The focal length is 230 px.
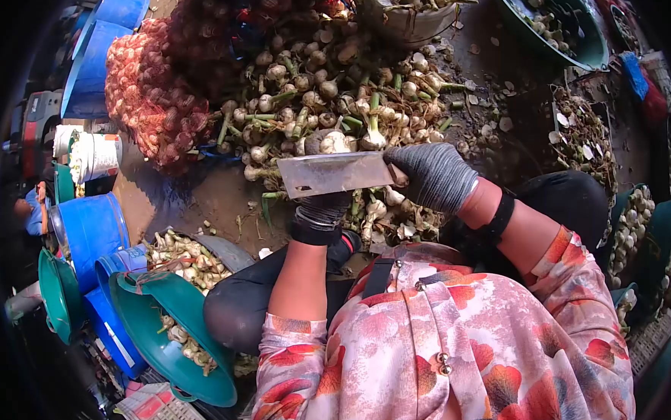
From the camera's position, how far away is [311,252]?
0.312 m

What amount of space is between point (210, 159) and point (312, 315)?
696mm

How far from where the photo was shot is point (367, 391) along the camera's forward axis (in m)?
0.148

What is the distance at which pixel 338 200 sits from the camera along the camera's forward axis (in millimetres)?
300

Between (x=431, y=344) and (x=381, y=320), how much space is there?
0.192 ft

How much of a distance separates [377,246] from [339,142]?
0.452m

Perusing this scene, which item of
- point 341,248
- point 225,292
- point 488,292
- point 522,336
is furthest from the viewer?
point 341,248

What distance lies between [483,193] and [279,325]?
0.322 m

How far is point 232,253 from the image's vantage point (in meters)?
0.700

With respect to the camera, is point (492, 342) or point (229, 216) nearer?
point (492, 342)

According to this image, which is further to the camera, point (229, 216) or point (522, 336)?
point (229, 216)

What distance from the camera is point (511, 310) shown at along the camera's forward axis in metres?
0.165

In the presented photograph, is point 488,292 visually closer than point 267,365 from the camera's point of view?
Yes

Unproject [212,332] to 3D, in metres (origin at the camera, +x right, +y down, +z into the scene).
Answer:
(-0.230, 0.221, 0.343)

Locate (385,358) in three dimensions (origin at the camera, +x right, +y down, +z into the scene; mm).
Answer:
(44, 132, 174)

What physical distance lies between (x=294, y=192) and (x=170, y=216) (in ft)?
3.217

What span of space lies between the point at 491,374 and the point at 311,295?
0.249m

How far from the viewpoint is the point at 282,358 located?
0.837 feet

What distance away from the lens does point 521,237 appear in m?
0.216

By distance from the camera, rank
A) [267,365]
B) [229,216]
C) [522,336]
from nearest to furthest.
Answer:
[522,336] → [267,365] → [229,216]

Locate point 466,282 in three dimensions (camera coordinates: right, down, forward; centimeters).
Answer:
(14.7, 8.0, 22.5)

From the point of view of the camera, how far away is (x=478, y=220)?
10.00 inches

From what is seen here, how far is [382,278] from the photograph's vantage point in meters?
0.317
